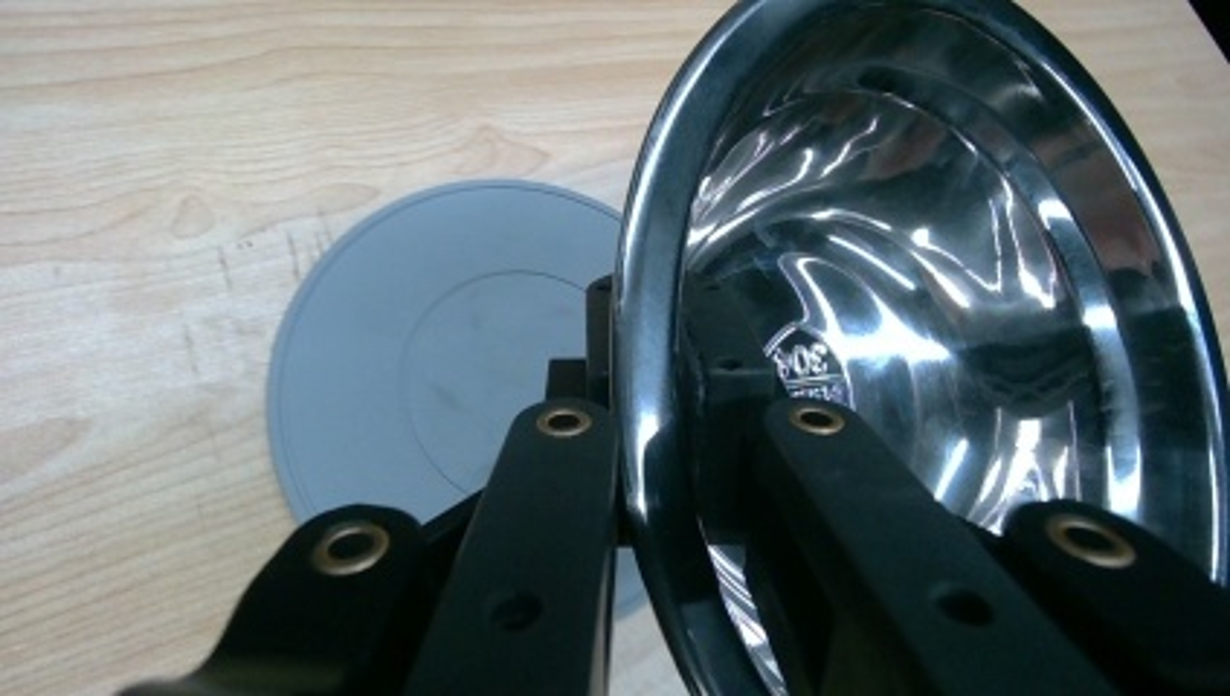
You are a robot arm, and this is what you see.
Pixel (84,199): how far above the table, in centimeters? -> 0.0 centimeters
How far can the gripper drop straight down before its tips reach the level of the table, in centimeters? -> 11.6 centimeters
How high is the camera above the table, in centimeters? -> 21.0 centimeters
